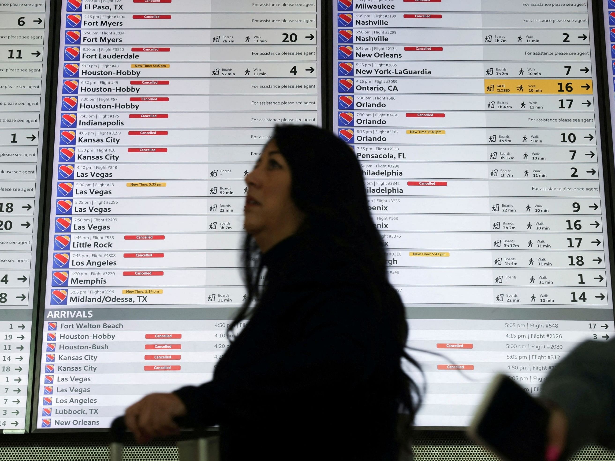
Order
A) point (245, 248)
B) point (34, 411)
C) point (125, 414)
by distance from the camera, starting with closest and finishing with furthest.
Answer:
point (125, 414)
point (245, 248)
point (34, 411)

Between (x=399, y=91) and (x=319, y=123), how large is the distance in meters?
0.33

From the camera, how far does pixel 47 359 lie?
2247 mm

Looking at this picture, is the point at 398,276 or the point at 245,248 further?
the point at 398,276

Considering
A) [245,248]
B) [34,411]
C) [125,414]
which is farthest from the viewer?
[34,411]

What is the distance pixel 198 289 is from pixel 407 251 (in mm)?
748

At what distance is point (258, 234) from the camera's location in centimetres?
150

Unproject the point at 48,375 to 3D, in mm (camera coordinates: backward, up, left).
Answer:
(-2233, -491, 878)

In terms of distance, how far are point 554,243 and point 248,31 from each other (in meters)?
1.37

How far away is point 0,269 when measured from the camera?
2.31 meters

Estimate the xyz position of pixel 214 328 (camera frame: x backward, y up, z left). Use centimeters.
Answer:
(-228, -34, 32)

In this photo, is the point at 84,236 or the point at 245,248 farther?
the point at 84,236

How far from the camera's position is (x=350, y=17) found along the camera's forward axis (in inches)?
99.9

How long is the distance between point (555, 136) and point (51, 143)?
185 centimetres

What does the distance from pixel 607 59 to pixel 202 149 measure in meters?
1.57

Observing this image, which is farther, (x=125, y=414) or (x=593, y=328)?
(x=593, y=328)

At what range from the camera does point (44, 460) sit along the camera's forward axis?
2208mm

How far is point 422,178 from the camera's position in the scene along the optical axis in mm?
2404

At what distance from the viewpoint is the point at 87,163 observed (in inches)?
94.2

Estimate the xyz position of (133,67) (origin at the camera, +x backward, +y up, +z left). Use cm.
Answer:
(-248, 61, 65)

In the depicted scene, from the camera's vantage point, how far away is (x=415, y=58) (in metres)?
2.50

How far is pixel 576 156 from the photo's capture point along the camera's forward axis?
7.96ft

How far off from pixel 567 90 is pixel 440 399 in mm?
1242
